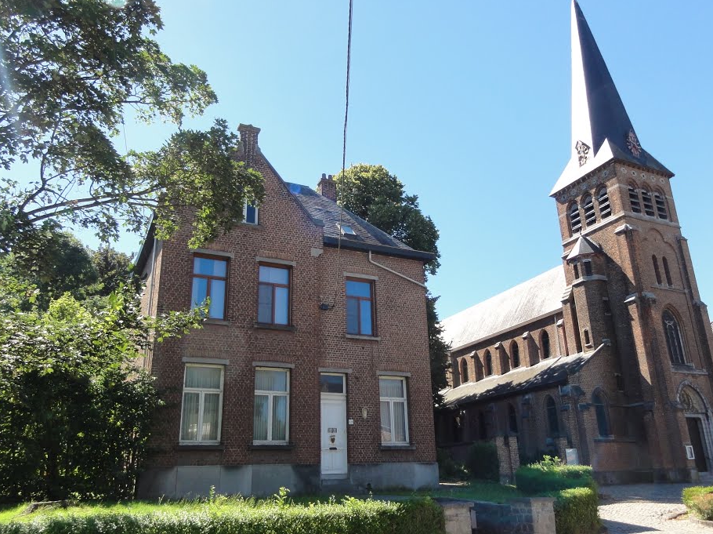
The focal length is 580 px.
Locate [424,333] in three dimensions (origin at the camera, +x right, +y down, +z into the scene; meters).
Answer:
(2.14, 2.10, 18.38)

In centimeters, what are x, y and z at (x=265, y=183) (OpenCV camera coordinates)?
(-267, -243, 1709)

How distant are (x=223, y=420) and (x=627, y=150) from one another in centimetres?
3000

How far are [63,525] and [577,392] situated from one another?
83.0ft

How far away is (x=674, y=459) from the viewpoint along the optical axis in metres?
27.2

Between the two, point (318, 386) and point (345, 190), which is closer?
point (318, 386)

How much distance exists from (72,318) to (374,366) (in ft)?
28.9

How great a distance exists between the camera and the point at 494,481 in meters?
24.0

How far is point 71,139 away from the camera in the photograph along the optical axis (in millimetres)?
8980

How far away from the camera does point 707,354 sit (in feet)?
101

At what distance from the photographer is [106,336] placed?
29.7 feet

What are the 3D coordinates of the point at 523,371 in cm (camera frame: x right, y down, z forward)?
(1020, 635, 3554)

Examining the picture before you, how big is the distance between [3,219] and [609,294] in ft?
99.5

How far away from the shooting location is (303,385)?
625 inches

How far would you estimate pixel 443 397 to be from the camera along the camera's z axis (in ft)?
118

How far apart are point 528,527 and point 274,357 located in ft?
25.2

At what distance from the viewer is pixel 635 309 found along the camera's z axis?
29513mm

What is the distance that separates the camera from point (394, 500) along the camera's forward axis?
32.3ft

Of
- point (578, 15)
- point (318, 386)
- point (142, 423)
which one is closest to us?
point (142, 423)

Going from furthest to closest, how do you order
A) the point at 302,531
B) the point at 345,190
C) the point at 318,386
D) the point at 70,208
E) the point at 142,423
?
the point at 345,190 → the point at 318,386 → the point at 142,423 → the point at 70,208 → the point at 302,531

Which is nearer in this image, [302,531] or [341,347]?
[302,531]

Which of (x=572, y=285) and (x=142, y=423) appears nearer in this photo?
(x=142, y=423)

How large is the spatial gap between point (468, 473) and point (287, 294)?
15.2 metres
